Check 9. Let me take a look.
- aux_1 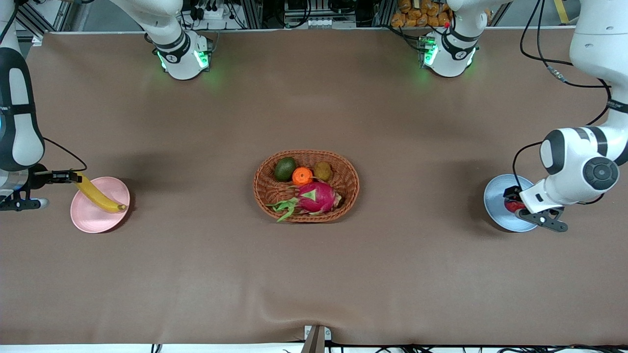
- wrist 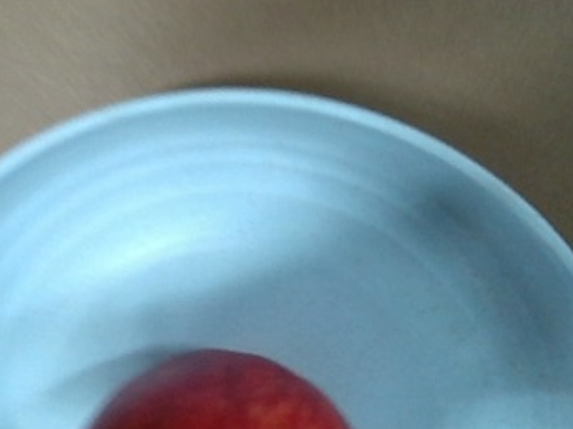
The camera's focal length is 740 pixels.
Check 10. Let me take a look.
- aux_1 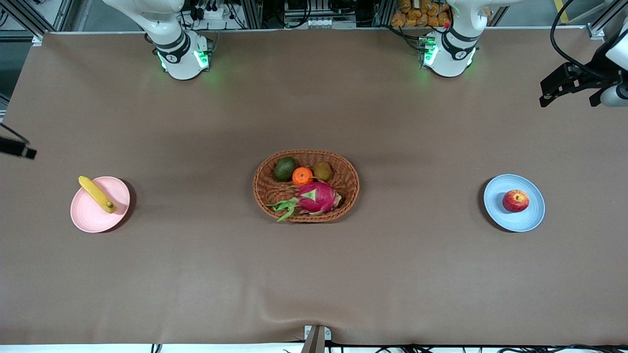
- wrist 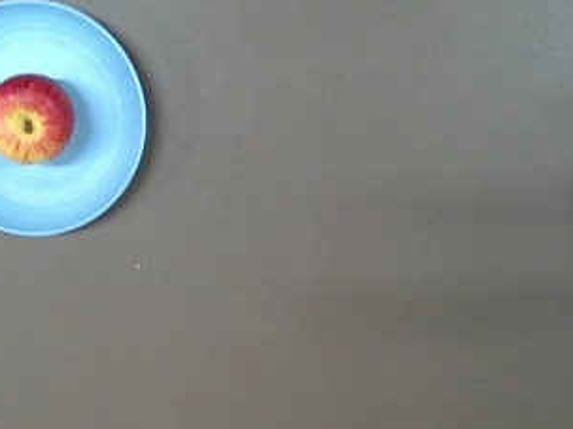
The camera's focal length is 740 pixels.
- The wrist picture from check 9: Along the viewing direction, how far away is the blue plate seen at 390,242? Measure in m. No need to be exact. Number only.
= 0.19
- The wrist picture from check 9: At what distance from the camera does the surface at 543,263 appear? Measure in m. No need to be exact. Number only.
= 0.18
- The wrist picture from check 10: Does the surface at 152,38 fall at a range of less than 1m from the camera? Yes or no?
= yes
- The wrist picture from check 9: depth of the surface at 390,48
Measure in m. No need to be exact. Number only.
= 0.19
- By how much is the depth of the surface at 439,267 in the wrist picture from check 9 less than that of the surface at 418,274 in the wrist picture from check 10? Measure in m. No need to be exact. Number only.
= 0.47
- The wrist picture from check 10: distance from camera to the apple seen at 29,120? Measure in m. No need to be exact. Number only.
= 0.57
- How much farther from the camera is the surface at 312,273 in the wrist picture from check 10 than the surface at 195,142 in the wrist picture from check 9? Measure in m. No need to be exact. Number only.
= 0.48
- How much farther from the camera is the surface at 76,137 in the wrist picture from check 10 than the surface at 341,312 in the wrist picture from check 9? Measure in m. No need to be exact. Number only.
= 0.43
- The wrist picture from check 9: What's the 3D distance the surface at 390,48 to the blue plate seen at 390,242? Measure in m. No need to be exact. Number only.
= 0.05
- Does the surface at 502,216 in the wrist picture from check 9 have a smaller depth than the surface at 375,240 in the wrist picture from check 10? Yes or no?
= yes
